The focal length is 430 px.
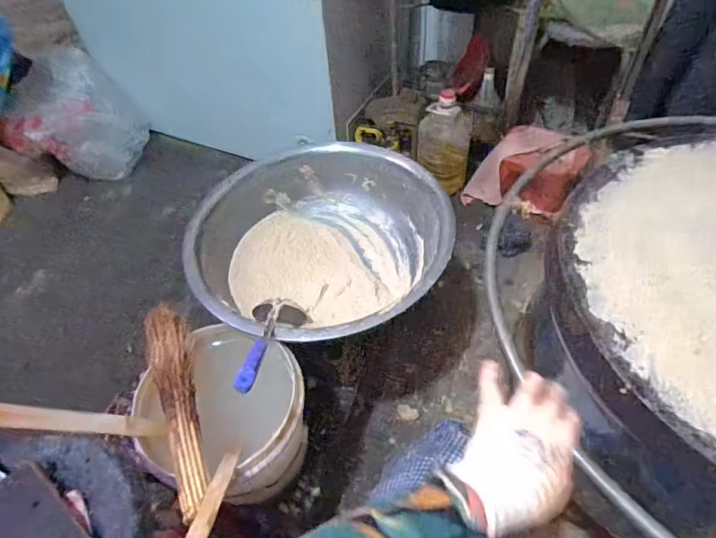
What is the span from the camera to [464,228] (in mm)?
1439

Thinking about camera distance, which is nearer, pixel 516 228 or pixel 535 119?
pixel 516 228

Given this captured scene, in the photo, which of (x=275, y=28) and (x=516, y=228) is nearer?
(x=516, y=228)

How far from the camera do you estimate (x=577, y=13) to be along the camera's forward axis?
1.230 metres

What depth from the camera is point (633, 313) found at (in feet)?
1.756

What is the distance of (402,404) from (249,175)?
66.8 cm

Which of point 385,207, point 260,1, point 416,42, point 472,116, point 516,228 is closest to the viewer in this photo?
point 385,207

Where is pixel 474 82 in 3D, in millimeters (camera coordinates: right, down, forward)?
(365, -587, 1363)

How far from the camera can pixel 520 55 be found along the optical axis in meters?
1.309

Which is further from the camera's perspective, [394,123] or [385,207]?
[394,123]

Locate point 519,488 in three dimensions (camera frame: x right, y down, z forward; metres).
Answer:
(0.136, 0.185, 0.366)

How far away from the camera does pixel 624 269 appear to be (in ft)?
1.903

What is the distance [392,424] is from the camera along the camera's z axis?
3.388ft

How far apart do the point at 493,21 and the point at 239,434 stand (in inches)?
51.11

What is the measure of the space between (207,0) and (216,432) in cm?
177.5

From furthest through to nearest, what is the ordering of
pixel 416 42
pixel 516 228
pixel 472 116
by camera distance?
pixel 416 42 → pixel 472 116 → pixel 516 228

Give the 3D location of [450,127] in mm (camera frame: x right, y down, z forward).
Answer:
(277, -422, 1295)

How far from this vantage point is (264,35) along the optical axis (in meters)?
2.003

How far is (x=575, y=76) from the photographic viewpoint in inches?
54.39

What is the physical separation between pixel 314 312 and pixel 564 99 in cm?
114.6

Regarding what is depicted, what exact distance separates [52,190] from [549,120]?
208.4 cm

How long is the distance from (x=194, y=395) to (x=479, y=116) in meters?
1.224

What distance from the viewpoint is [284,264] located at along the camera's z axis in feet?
3.210
